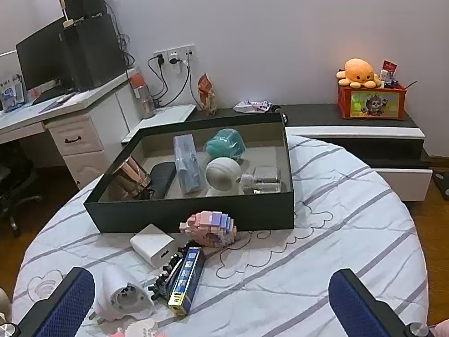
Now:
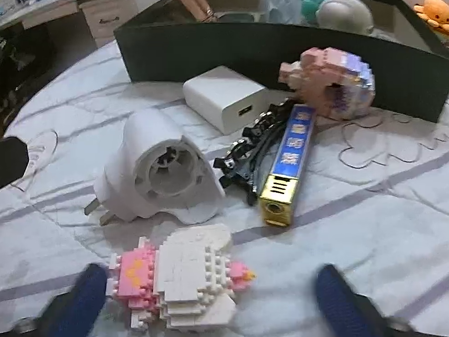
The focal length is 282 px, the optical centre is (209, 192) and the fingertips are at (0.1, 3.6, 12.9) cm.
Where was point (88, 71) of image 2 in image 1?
[70, 221]
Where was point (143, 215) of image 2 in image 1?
[118, 317]
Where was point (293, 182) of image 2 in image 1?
[183, 295]
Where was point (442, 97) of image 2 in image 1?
[291, 214]
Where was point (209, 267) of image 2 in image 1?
[145, 336]
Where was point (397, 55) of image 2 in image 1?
[249, 201]
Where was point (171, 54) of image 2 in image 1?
[121, 218]
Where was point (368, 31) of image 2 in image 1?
[236, 181]
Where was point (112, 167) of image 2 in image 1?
[99, 298]
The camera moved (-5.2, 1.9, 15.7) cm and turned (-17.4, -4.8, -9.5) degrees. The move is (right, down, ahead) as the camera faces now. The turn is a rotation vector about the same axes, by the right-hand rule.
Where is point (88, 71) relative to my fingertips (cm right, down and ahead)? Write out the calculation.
In image 1: (70, 221)
Lens distortion: too large to triangulate
Depth ≈ 27.8 cm
Right of the camera ≈ -13.8 cm
Down from the camera ≈ -13.7 cm
Offset = (right, down, depth) - fingertips = (-13.8, -13.7, 27.8) - (0.1, 3.6, 12.9) = (-13.9, -17.3, 14.9) cm
Between the fingers? no
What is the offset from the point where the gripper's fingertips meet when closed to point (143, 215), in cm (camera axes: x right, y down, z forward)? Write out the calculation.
In image 1: (118, 317)
Lens distortion: too large to triangulate
Depth ≈ 14.0 cm
Right of the camera = (x - centre x) × depth / focal length = (143 - 209) × 14.0 / 282 = -3.3 cm
Down from the camera = (y - centre y) × depth / focal length = (215 - 192) × 14.0 / 282 = 1.1 cm
Offset = (right, down, depth) - fingertips = (-3.3, 1.1, 14.0) - (0.1, 3.6, 12.9) = (-3.4, -2.5, 1.1) cm
Between the fingers? no
